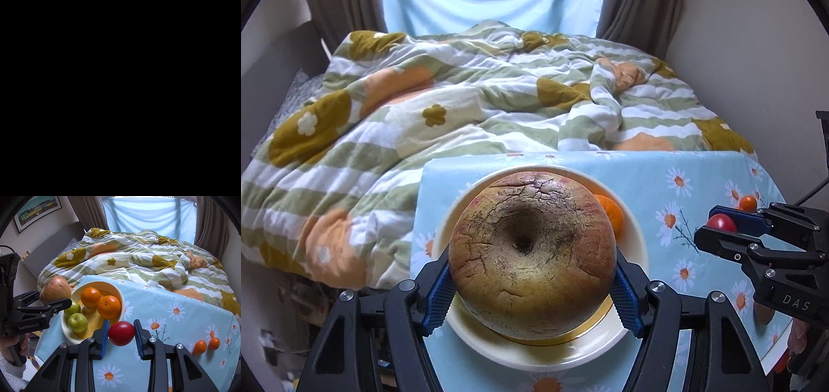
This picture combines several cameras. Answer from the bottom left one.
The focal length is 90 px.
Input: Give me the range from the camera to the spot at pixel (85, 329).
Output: The camera is 219mm from the spot at pixel (85, 329).
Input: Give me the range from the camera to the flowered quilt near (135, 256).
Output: The camera is 625mm from the flowered quilt near (135, 256).
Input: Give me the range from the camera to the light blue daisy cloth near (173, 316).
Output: The camera is 216mm from the light blue daisy cloth near (173, 316).
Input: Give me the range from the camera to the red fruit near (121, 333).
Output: The camera is 97mm from the red fruit near (121, 333).
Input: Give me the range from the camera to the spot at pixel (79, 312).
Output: The camera is 248mm from the spot at pixel (79, 312).
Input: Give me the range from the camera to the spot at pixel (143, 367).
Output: The camera is 165mm from the spot at pixel (143, 367).
